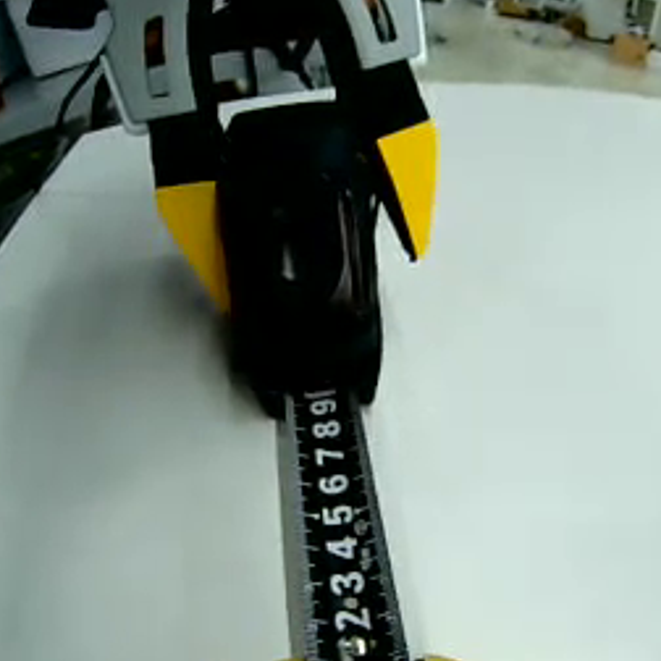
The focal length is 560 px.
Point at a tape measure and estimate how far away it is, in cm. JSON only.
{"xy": [347, 596], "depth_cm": 13.0}
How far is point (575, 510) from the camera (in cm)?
15.4
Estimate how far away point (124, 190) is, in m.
0.327
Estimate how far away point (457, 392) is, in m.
0.188
